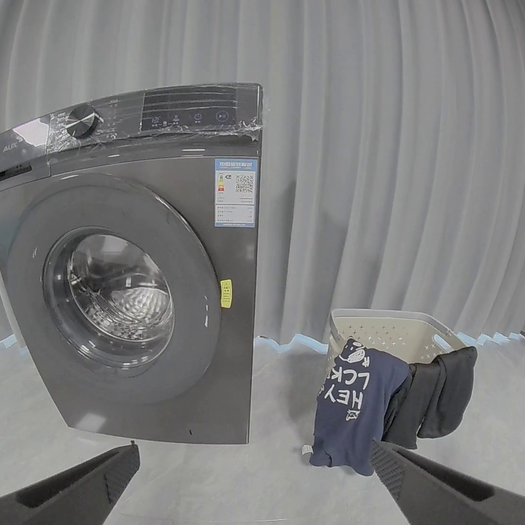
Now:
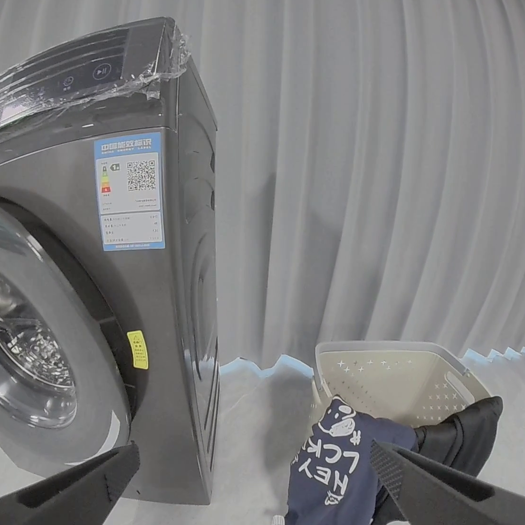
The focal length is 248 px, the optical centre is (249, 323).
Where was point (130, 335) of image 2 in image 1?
[223, 283]
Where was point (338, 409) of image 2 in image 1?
[353, 344]
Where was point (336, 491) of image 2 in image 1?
[354, 407]
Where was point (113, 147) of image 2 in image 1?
[227, 164]
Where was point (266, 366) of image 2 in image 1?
[284, 342]
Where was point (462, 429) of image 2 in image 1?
[444, 367]
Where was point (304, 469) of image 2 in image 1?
[329, 395]
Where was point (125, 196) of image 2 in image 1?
[233, 195]
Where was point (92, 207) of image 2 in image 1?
[211, 198]
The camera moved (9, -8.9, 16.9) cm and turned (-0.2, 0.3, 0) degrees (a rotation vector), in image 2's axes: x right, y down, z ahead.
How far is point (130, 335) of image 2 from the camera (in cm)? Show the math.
In image 1: (223, 283)
Lens distortion: too large to triangulate
Depth ≈ 27.6 cm
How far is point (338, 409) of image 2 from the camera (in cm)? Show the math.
In image 1: (353, 344)
Lens distortion: too large to triangulate
Depth ≈ 36.3 cm
